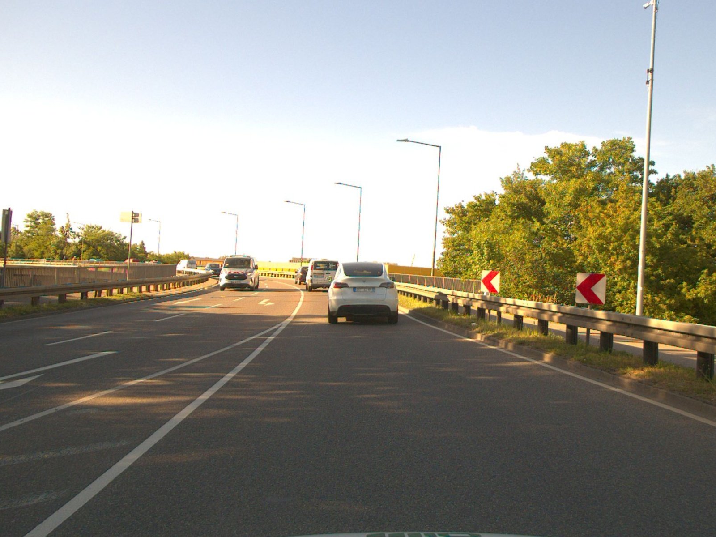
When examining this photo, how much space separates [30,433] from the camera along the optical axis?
6.83 m

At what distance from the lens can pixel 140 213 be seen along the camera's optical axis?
31.8 m

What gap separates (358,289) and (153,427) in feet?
38.6

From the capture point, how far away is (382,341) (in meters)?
15.0

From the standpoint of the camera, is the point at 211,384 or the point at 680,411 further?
the point at 211,384

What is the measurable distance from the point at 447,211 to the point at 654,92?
26.1 m

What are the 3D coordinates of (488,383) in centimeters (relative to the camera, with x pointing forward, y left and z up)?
(964, -175, -147)

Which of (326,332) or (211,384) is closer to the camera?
(211,384)

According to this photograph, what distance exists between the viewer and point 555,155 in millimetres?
42577

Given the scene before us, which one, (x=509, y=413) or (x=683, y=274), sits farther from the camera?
(x=683, y=274)

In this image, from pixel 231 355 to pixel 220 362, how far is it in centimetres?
104

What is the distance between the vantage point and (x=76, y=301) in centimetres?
2553

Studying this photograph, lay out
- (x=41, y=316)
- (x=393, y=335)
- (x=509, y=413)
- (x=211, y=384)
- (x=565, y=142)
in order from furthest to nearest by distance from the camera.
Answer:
(x=565, y=142) > (x=41, y=316) > (x=393, y=335) > (x=211, y=384) > (x=509, y=413)

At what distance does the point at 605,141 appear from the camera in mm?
41190

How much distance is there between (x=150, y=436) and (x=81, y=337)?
391 inches

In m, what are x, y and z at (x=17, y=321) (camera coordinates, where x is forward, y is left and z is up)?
(19.96, 9.21, -1.38)

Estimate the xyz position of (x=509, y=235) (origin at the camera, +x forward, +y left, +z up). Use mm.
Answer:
(28973, -6131, 1257)

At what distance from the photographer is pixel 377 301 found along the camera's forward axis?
1861 centimetres

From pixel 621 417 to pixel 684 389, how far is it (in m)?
1.51

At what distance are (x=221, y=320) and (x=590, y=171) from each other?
2763 cm

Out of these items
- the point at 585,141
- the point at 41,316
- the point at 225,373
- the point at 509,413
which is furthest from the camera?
the point at 585,141

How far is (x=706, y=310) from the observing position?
2742 centimetres

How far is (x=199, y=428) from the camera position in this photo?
23.0ft
